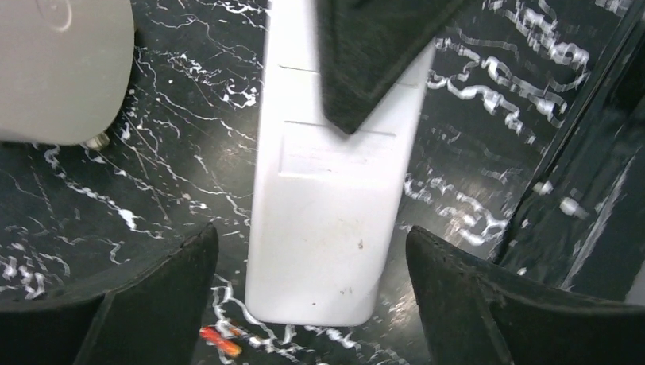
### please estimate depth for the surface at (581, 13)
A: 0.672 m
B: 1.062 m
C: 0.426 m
C: 0.426 m

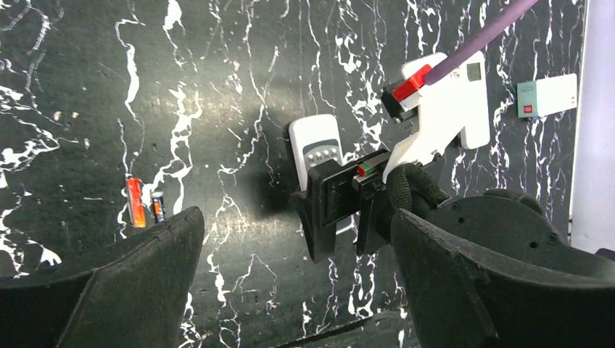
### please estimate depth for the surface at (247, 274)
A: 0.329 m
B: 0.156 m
A: 0.329 m

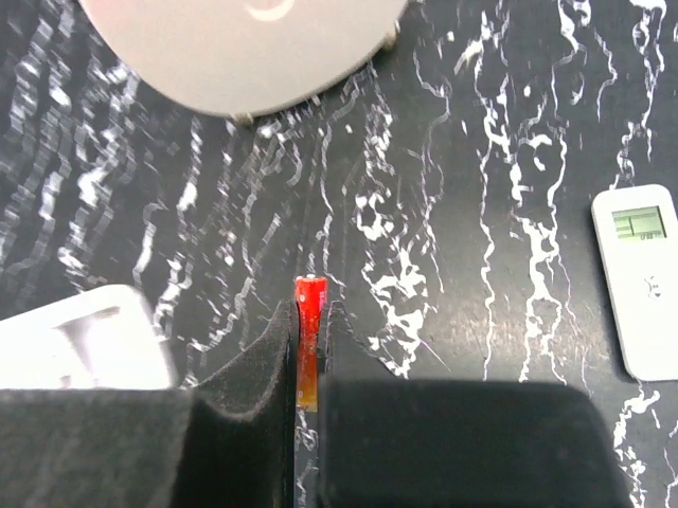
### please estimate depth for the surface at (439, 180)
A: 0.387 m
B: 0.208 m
A: 0.387 m

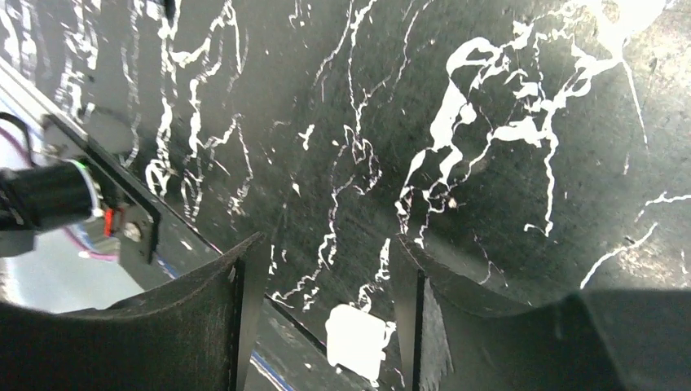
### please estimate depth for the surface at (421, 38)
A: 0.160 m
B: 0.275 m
A: 0.160 m

